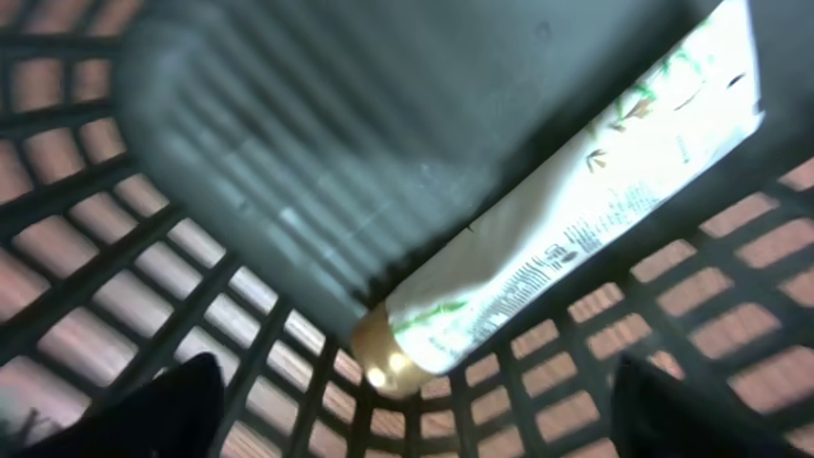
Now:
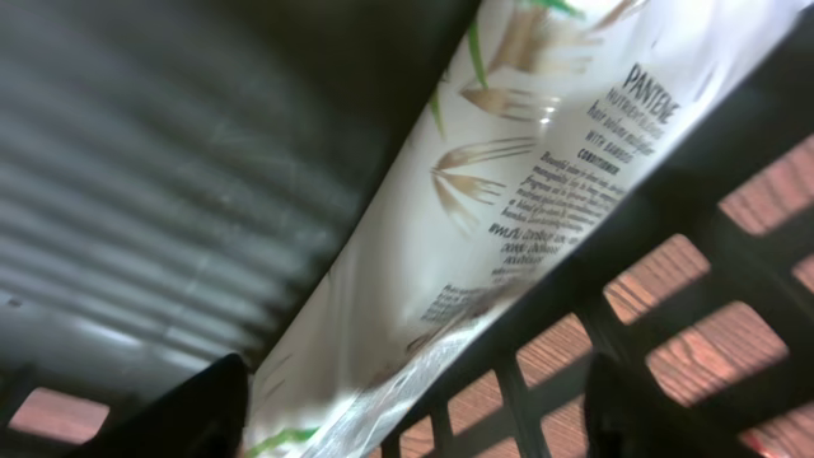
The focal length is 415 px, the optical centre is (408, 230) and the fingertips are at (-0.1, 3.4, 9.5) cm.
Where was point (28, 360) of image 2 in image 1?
[236, 249]
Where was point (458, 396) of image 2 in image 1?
[521, 335]
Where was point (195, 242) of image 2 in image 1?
[388, 191]
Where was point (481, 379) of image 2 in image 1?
[540, 325]
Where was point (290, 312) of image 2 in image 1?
[424, 256]
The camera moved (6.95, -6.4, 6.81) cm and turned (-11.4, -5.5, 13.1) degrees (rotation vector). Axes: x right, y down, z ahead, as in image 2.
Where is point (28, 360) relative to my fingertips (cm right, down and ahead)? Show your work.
In image 1: (236, 249)
Lens distortion: small
With the camera's turn undone = (236, 249) rotated by (11.4, 5.5, -13.1) degrees = (280, 200)
Disparity in x = 280 - 28 = 252 px
Pixels from centre = 280 - 408 = -128 px
Depth = (focal length · move right - pixels from centre · move ahead) / disparity = (415 · 6.95 - (-128) · 6.81) / 252 = (2884.25 - (-871.68)) / 252 = 3755.93 / 252 = 14.9 cm
Right of the camera ≈ -13.8 cm
Down from the camera ≈ 4.7 cm
Offset = (right, down, depth) - fingertips = (-13.8, 4.7, 14.9) - (-0.1, 3.4, 9.5) = (-13.7, 1.3, 5.4) cm
Between the fingers? no
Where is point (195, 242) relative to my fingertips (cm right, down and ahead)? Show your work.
In image 1: (388, 191)
Lens distortion: small
With the camera's turn undone = (388, 191) rotated by (11.4, 5.5, -13.1) degrees = (409, 107)
Disparity in x = 409 - 195 = 214 px
Pixels from centre = 409 - 408 = 1 px
Depth = (focal length · move right - pixels from centre · move ahead) / disparity = (415 · 6.95 - 1 · 6.81) / 214 = (2884.25 - 6.81) / 214 = 2877.44 / 214 = 13.4 cm
Right of the camera = (x - centre x) · depth / focal length = (195 - 408) · 13.4 / 415 = -6.9 cm
Down from the camera = (y - centre y) · depth / focal length = (242 - 230) · 13.4 / 415 = 0.4 cm
Offset = (right, down, depth) - fingertips = (-6.9, 0.4, 13.4) - (-0.1, 3.4, 9.5) = (-6.8, -3.0, 3.9) cm
Between the fingers? no
